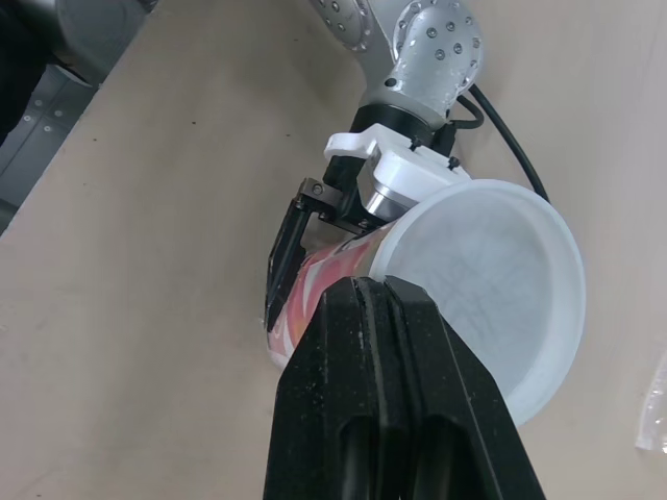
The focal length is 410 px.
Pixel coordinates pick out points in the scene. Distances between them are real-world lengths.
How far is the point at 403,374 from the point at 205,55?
245mm

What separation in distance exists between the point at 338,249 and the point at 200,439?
0.469ft

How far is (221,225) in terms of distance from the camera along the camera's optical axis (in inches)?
9.35

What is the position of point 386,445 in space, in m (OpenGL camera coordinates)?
(0.007, -0.027, -0.056)

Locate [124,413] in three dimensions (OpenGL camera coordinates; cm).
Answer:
(-11.1, -8.6, -21.1)

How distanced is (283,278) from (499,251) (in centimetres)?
11.2

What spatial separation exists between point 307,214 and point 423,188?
0.065m

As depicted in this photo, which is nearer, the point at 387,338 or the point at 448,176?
the point at 387,338

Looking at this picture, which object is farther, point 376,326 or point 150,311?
point 150,311

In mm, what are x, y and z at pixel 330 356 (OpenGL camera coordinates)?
(-1, -17, -63)

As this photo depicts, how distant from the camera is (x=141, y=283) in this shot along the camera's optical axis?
0.221 metres

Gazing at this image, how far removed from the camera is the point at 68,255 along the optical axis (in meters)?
0.211

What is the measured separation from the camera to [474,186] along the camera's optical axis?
0.360ft

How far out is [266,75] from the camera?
0.838 ft

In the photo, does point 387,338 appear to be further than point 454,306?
No

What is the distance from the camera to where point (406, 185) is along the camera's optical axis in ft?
0.539

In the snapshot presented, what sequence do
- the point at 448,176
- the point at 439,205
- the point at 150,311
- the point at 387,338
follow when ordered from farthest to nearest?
the point at 150,311 > the point at 448,176 > the point at 439,205 > the point at 387,338

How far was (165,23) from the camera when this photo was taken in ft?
0.786

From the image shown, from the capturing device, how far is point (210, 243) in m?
0.235

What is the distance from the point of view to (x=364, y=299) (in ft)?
0.254

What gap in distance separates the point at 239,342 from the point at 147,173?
0.357 ft

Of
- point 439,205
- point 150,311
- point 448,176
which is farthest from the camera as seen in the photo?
point 150,311

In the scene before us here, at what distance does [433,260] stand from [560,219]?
0.037 metres
